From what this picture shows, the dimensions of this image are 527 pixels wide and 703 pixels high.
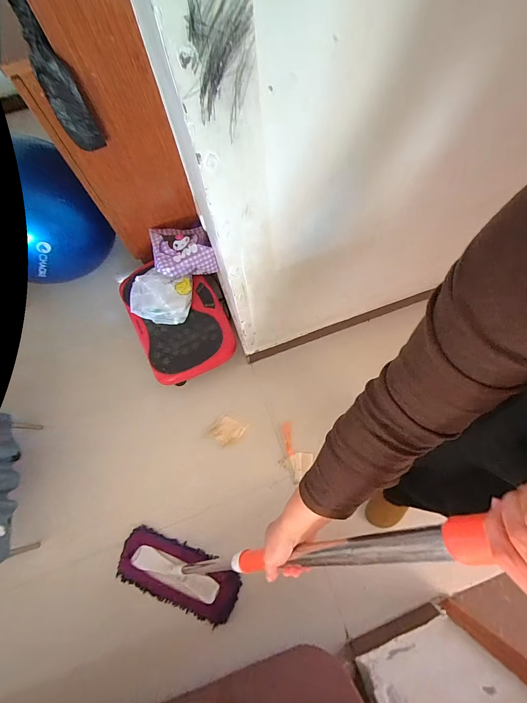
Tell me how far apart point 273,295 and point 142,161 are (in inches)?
26.81

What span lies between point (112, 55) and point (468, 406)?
1.099 metres

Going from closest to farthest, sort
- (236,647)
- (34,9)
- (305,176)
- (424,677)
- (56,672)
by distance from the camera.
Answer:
(305,176) → (34,9) → (424,677) → (236,647) → (56,672)

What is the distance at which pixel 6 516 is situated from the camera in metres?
1.085

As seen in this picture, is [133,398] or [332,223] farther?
[133,398]

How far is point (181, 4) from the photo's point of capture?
1.052 ft

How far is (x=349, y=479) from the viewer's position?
353 millimetres

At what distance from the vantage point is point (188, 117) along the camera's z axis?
421 mm

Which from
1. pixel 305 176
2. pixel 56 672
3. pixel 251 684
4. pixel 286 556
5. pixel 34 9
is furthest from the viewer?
pixel 56 672

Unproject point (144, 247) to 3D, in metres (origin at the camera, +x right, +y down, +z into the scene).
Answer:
(-0.512, -0.458, 1.396)

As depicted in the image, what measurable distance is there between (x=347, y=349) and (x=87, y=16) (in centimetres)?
125.0

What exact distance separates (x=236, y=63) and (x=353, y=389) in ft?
3.670

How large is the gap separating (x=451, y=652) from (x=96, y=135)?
1.630 m

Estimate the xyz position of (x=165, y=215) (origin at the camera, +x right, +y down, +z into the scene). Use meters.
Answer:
(-0.396, -0.558, 1.295)

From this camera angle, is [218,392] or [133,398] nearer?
[218,392]

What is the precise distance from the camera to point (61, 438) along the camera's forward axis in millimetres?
1371

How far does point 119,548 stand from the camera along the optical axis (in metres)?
1.135

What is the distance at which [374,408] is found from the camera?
31.7 cm

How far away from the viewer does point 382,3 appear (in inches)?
15.78

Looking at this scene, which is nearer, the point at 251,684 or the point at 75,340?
the point at 251,684

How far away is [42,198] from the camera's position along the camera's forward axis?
45.56 inches

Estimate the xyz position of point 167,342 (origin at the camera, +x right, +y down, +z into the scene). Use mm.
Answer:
(-364, -41, 1239)

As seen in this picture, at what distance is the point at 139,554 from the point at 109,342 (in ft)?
3.003
